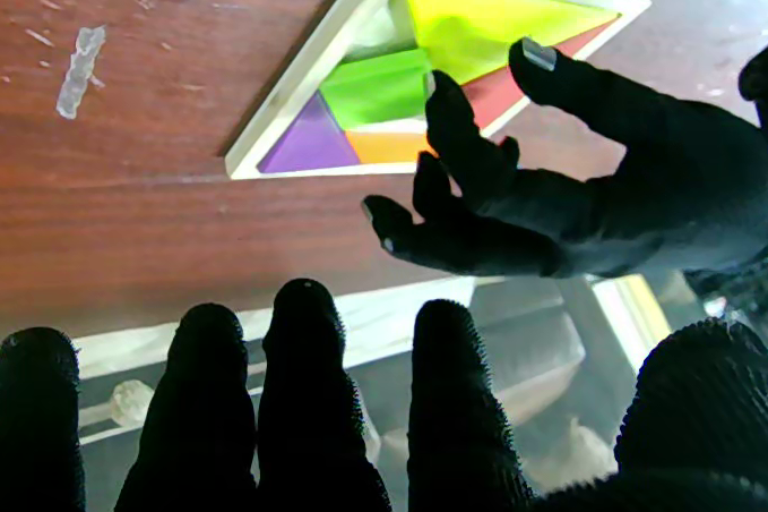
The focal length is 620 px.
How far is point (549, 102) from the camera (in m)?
0.25
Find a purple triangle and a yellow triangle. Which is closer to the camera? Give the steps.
Purple triangle: pixel (310, 147), depth ≈ 33.3 cm
Yellow triangle: pixel (472, 17), depth ≈ 27.1 cm
Compare the depths: 27.1 < 33.3
Closer to the camera: yellow triangle
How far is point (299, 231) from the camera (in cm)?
47.1
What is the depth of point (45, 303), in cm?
44.3
